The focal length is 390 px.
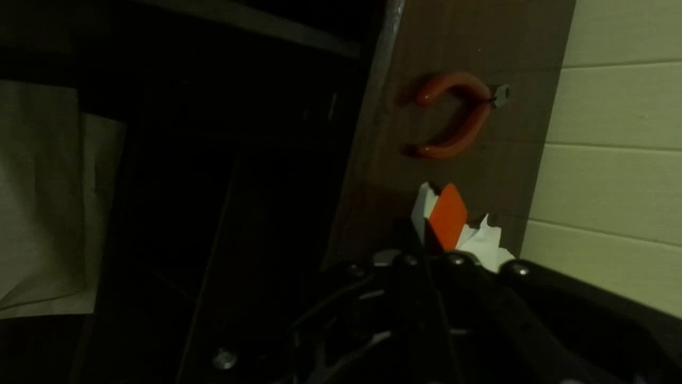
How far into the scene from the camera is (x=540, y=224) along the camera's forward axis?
0.391 m

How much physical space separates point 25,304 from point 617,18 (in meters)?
0.576

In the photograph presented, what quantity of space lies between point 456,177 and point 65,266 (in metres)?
0.311

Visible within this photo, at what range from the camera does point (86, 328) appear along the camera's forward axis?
33.4cm

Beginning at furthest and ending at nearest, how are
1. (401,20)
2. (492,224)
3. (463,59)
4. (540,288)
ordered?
(492,224)
(463,59)
(401,20)
(540,288)

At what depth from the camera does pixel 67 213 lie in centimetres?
31.1

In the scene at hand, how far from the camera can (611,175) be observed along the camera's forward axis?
1.183ft

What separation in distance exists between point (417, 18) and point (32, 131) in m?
0.285

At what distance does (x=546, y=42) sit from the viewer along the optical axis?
0.355 meters

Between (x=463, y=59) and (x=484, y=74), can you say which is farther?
(x=484, y=74)

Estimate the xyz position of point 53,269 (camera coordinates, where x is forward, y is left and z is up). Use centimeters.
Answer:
(30.7, 22.8, -5.8)

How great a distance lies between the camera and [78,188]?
316 mm

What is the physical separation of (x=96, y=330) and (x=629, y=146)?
1.636 ft

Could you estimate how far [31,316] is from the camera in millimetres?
306

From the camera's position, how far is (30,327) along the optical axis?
1.005ft

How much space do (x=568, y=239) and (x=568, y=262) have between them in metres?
0.022

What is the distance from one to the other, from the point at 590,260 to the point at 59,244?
1.490ft

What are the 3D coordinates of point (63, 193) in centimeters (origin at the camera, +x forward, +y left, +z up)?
(30.7, 22.0, 0.1)

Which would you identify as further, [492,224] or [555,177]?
[555,177]

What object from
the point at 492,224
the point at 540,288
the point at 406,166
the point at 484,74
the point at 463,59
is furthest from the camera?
the point at 492,224

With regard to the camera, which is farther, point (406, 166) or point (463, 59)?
point (463, 59)

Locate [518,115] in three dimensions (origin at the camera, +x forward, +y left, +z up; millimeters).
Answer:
(331, -148, 67)

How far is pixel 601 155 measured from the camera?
36.8cm
